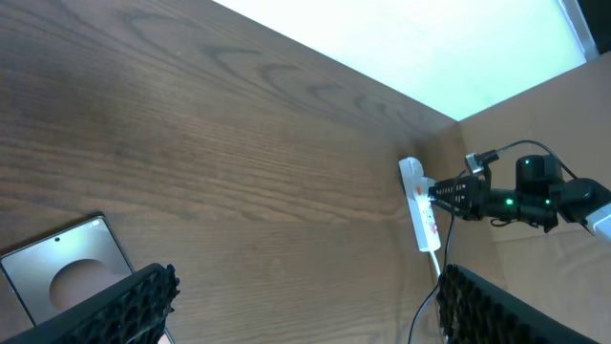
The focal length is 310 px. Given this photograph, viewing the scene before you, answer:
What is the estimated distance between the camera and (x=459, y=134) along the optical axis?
3.474 feet

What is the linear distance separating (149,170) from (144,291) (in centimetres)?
29.5

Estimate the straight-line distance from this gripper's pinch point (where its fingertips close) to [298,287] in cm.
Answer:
35.2

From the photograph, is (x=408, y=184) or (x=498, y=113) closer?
(x=408, y=184)

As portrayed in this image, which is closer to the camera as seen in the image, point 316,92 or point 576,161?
point 316,92

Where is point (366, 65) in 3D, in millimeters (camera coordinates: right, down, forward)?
(133, -247, 715)

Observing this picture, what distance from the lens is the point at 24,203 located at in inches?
10.41

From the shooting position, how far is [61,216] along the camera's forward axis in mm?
279

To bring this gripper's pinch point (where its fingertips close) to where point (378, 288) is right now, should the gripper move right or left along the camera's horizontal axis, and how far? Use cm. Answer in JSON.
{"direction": "right", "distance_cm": 12.2}

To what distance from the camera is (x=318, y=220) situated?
1.610ft

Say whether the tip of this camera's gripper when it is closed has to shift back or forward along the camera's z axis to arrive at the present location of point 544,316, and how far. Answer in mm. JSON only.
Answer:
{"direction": "back", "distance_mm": 30}

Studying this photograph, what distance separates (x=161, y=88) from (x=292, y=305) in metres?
0.324

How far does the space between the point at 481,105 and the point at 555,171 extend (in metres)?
0.523

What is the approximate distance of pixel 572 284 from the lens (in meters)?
0.782

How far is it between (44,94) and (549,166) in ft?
2.401

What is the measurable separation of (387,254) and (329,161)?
205mm

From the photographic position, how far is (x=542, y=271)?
833 mm

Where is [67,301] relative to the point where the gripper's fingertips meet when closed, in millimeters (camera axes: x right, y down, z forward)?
(-204, 76, 165)

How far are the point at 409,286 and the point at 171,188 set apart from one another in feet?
1.547

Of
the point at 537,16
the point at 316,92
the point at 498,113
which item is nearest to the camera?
the point at 316,92

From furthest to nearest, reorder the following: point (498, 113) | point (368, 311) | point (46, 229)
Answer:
point (498, 113), point (368, 311), point (46, 229)

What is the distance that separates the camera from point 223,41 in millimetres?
477

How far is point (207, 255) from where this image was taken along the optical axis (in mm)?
356

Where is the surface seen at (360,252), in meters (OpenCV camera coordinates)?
(0.089, 0.137, 0.532)

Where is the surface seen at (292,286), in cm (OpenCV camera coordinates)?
(-2.2, 15.4, 42.0)

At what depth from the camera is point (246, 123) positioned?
1.498 feet

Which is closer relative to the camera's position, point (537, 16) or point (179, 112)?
point (179, 112)
